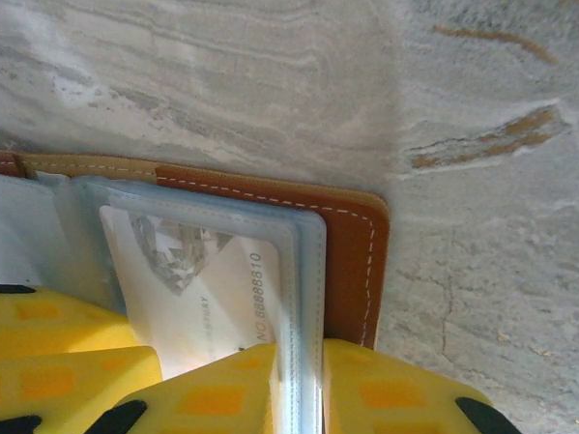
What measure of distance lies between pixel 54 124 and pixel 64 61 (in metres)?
0.019

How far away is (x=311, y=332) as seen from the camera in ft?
0.289

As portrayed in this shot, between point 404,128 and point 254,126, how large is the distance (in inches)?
1.21

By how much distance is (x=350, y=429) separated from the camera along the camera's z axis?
0.056 m

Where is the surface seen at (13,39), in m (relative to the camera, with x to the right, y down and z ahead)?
(-0.071, -0.046, 0.097)

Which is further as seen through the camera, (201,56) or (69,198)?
(69,198)

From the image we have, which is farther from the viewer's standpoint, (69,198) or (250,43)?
(69,198)

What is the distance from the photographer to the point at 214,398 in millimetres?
70

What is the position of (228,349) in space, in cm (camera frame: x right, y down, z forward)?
(-1.6, 3.5, 10.1)

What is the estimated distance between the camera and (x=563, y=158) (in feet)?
0.196

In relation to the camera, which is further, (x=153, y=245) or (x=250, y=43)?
(x=153, y=245)

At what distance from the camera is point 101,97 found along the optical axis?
9.3 cm

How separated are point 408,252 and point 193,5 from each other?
66 millimetres

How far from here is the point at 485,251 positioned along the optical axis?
0.072 metres

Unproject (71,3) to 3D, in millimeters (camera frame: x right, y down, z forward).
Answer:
(-49, -48, 85)

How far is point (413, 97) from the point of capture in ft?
0.213

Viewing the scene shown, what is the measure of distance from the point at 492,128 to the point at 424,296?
0.124 feet

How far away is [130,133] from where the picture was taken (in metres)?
0.095

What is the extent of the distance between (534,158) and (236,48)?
58mm

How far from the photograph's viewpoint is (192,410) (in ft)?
0.220

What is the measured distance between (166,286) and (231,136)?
0.146 feet
